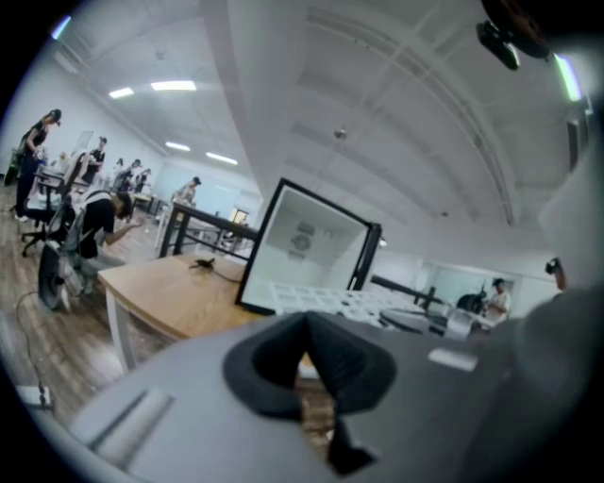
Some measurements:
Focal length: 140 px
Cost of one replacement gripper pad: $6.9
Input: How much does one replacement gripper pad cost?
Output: One replacement gripper pad costs $6.9.
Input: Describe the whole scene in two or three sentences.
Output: A tilted wide-angle camera looks across a large room with a white ceiling, pale walls and a wood-look floor. A wooden table holding a black-framed panel stands near the middle, behind the grey and black equipment closest to the camera. Several people, many in dark caps, are standing or sitting around the room on both sides.
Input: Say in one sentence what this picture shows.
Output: A fisheye view of a bright workroom, with a grey surface and black gripper parts up close, a wooden table with a black-framed panel on it, and several people in the background.
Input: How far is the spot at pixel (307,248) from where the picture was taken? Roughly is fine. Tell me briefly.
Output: It's 0.7 meters away.
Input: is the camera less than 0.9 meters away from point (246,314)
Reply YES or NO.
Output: YES
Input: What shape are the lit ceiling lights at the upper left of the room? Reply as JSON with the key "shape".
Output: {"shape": "rectangular"}
